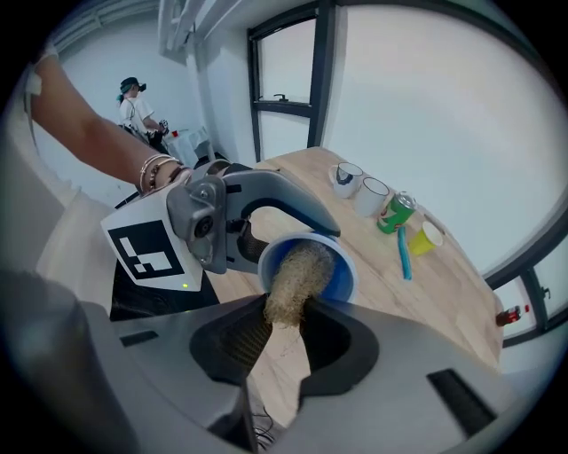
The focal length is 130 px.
Input: What is the depth value of the surface at <245, 117>? [cm] Answer in a sentence.
Output: In this image, the depth of the surface at <245, 117> is roughly 125.8 centimeters.
Input: How far away from the viewer does the surface at <284, 342> sit? [cm] Answer in a sentence.
Output: The z-distance from the camera to the surface at <284, 342> is 18.7 centimeters.
Input: The surface at <350, 318> is it farther from camera than the surface at <393, 175>?
Output: no
Input: Distance of the surface at <337, 232> from camera < 9 centimeters?
Output: no
Input: Of the surface at <182, 248> and the surface at <371, 144>, which sits deeper in the scene? Answer in a sentence.
Output: From the camera's viewpoint, the farther of the surface at <182, 248> and the surface at <371, 144> is the surface at <371, 144>.
Input: Say how far the surface at <245, 117> is from the surface at <371, 144>. [cm] Answer in a sentence.
Output: As the crow flies, the surface at <245, 117> to the surface at <371, 144> is 138.5 centimeters.
